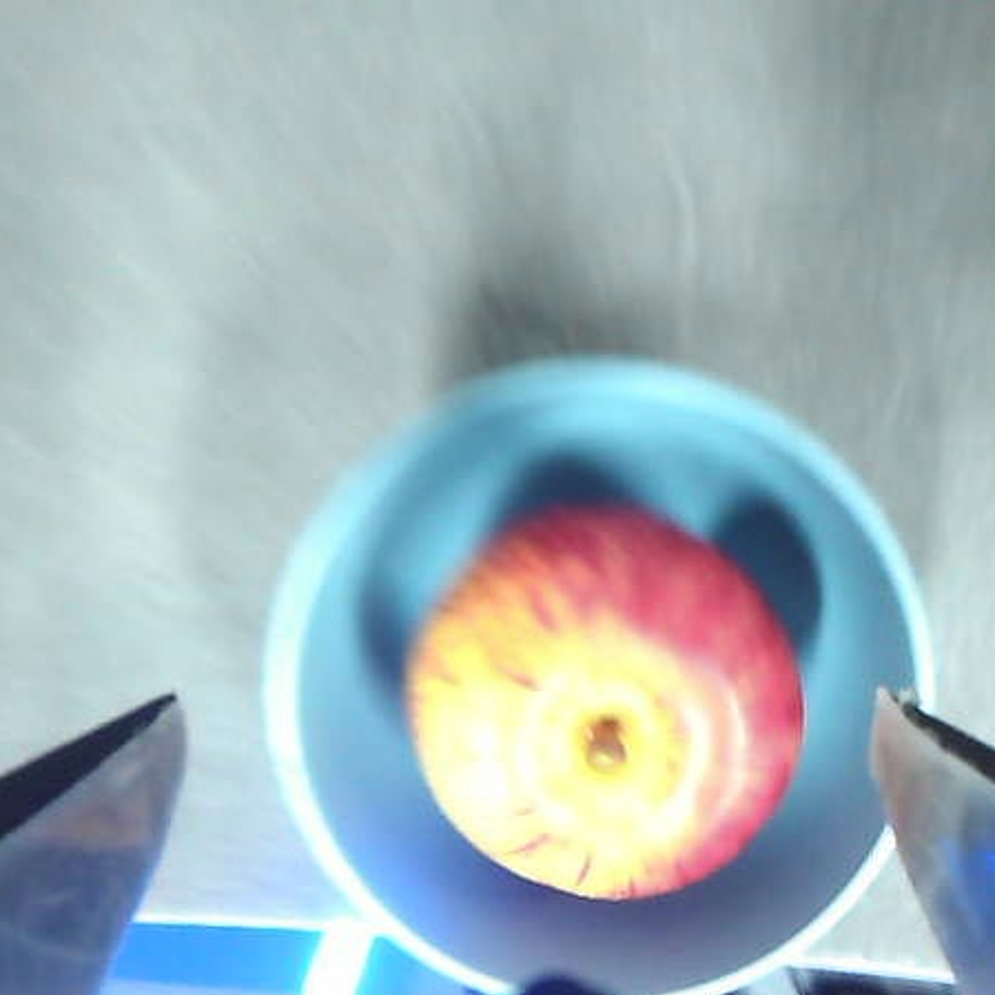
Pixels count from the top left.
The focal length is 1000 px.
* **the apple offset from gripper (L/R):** right 1.2 cm
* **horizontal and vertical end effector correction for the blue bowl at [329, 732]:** left 4.3 cm, down 3.9 cm
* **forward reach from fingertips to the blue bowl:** 5.8 cm
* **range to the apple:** 18.0 cm
